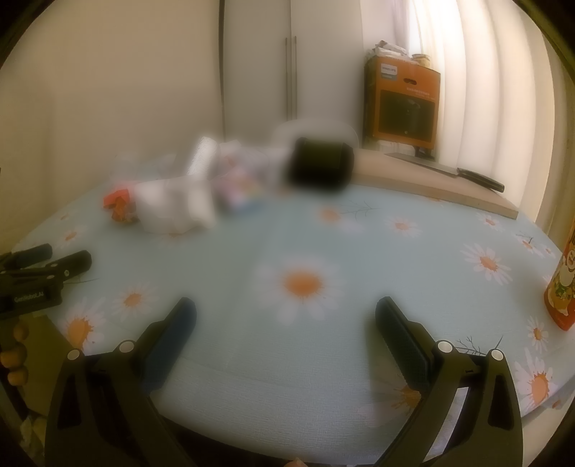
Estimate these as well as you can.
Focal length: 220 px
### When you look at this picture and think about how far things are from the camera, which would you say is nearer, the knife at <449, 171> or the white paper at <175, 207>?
white paper

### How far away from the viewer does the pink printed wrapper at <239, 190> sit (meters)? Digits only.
0.218

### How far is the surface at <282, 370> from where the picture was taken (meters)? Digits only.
0.090

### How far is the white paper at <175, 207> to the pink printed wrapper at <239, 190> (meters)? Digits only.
0.068

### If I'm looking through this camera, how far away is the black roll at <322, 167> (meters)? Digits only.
0.246

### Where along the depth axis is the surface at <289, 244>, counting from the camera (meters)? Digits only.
0.178

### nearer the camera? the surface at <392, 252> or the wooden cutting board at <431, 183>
surface at <392, 252>

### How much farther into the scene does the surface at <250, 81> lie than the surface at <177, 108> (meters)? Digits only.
0.569

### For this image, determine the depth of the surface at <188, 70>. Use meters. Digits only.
0.684

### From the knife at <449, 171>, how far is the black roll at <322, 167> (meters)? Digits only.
0.325

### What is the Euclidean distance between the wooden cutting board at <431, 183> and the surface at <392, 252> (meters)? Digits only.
0.212

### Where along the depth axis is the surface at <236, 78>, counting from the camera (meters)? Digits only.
1.236

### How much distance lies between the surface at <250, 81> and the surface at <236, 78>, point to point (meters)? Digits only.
0.111

